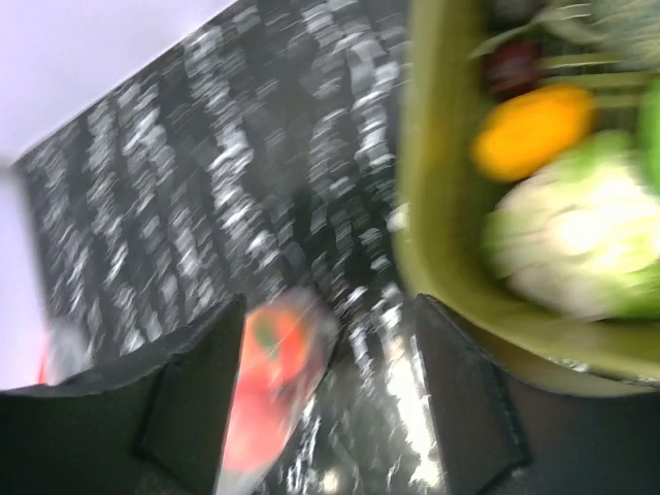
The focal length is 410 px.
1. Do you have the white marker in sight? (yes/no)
No
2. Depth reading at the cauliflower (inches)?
It's roughly 11.0 in from the lens.
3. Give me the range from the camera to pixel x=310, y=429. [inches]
19.8 in.
